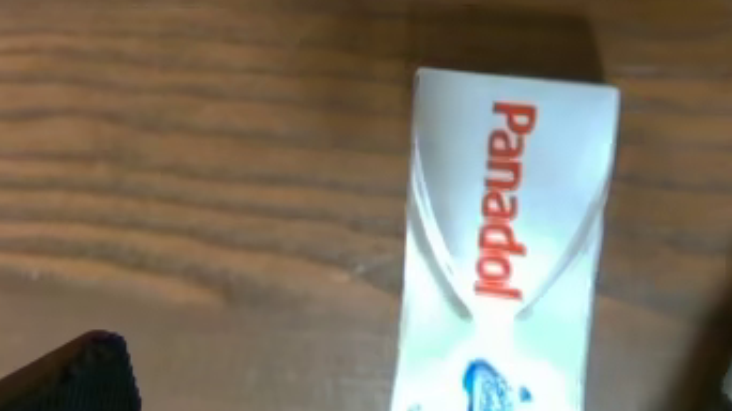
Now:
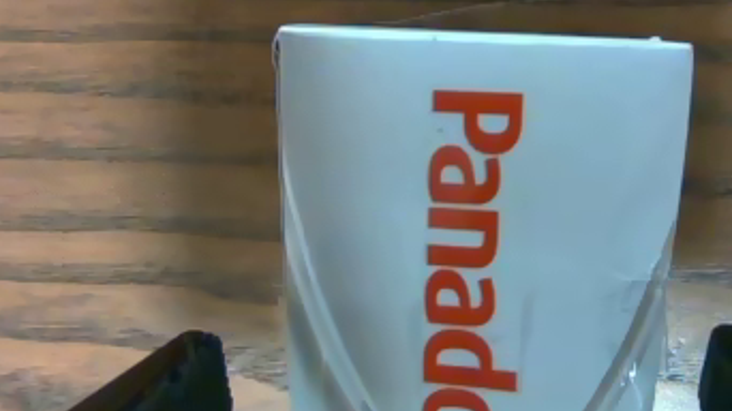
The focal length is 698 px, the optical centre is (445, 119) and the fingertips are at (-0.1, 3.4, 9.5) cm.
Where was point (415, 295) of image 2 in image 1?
[477, 202]
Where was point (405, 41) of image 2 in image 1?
[481, 78]
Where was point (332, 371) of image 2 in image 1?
[430, 242]
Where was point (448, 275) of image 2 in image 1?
[494, 193]
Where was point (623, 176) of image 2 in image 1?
[582, 150]
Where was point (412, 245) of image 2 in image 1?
[476, 177]
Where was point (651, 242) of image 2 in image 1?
[594, 184]
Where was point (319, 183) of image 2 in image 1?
[432, 143]
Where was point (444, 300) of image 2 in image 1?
[491, 206]
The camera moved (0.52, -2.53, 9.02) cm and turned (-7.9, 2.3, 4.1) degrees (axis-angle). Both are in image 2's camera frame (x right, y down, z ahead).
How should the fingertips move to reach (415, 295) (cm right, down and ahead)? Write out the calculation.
In image 1: (477, 202)
Lens distortion: small
With the camera's turn undone = (477, 202) rotated by (7.9, -2.3, -4.1) degrees = (451, 104)
Parallax in y = 104 − 295 = -191 px
Pixels from centre = 104 − 119 = -15 px
Depth = (focal length × move down − pixels from centre × move ahead) ÷ parallax = (698 × (-2.53) − (-15) × 9.02) ÷ (-191) = (-1765.94 − (-135.3)) ÷ (-191) = -1630.64 ÷ (-191) = 8.5 cm
Right of the camera = (x − centre x) × depth ÷ focal length = (415 − 445) × 8.5 ÷ 698 = -0.4 cm
Down from the camera = (y − centre y) × depth ÷ focal length = (295 − 119) × 8.5 ÷ 698 = 2.1 cm
From the fingertips = (right, down, depth) − fingertips = (-0.4, 2.1, 8.5) − (-0.1, 3.4, 9.5) = (-0.3, -1.3, -1.0) cm
Between the fingers? maybe
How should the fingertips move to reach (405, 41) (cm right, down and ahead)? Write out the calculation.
In image 1: (481, 78)
Lens distortion: small
With the camera's turn undone = (481, 78) rotated by (7.9, -2.3, -4.1) degrees = (447, -21)
Parallax in y = -21 − 41 = -62 px
Pixels from centre = -21 − 119 = -140 px
Depth = (focal length × move down − pixels from centre × move ahead) ÷ parallax = (698 × (-2.53) − (-140) × 9.02) ÷ (-62) = (-1765.94 − (-1262.8)) ÷ (-62) = -503.14 ÷ (-62) = 8.1 cm
Right of the camera = (x − centre x) × depth ÷ focal length = (405 − 445) × 8.1 ÷ 698 = -0.5 cm
Down from the camera = (y − centre y) × depth ÷ focal length = (41 − 119) × 8.1 ÷ 698 = -0.9 cm
From the fingertips = (right, down, depth) − fingertips = (-0.5, -0.9, 8.1) − (-0.1, 3.4, 9.5) = (-0.4, -4.3, -1.4) cm
Between the fingers? no
